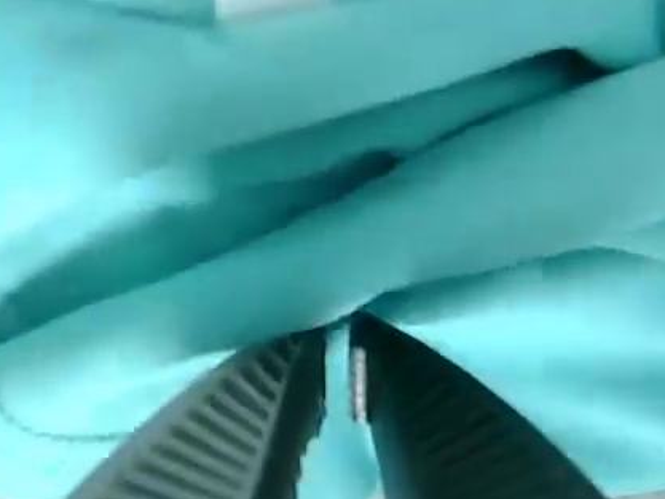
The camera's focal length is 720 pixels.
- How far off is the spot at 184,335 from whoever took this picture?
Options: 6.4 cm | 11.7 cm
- 11.7 cm
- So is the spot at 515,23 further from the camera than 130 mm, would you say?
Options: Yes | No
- No
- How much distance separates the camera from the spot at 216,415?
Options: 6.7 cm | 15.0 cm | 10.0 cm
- 10.0 cm
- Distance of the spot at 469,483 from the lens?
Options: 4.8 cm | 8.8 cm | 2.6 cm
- 8.8 cm
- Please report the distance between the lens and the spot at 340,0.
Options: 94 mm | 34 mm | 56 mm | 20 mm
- 94 mm
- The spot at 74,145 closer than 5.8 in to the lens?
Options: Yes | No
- Yes
